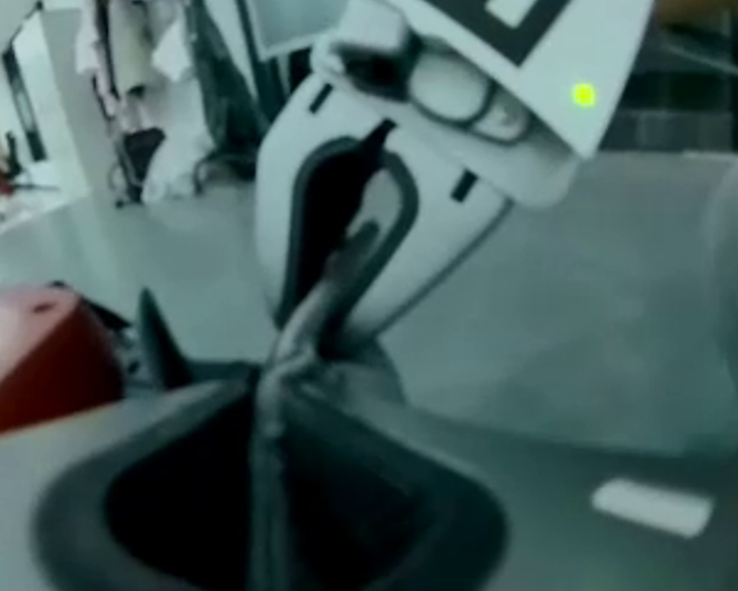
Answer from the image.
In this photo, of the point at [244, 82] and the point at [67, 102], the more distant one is the point at [67, 102].
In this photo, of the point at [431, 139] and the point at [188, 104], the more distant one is the point at [188, 104].
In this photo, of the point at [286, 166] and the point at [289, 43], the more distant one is the point at [289, 43].
